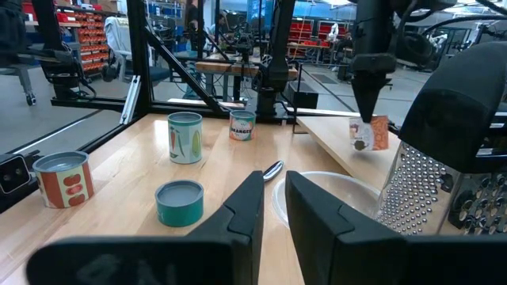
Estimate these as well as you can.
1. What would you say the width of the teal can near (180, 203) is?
around 5.9 centimeters
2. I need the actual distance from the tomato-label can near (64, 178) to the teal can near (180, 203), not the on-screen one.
around 15.8 centimeters
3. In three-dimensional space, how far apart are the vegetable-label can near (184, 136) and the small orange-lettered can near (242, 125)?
around 16.9 centimeters
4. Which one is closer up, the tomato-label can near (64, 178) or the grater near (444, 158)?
the grater
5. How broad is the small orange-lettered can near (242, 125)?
around 5.9 centimeters
